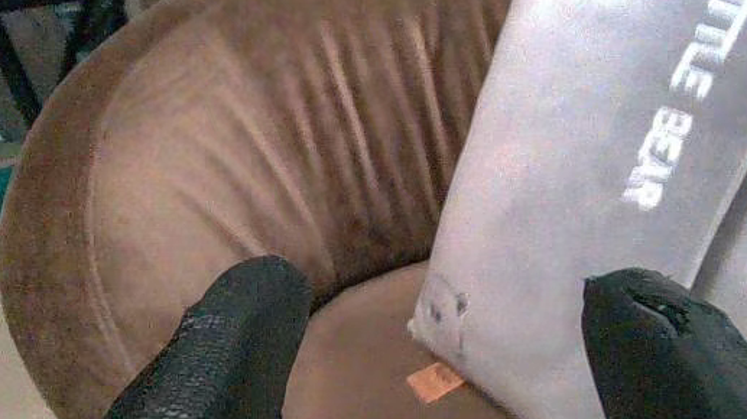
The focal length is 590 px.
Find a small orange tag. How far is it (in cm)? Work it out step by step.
Location: (434, 382)
Edge pixels: (426, 365), (444, 397)
Apparent size = sqrt((444 - 426)^2 + (397 - 365)^2) = 37 px
True size: about 3.8 cm
Depth = focal length * true size / apparent size = 590 * 3.8 / 37 = 60.6 cm
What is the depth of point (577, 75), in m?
0.43
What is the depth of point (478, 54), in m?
0.68
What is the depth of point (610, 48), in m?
0.41
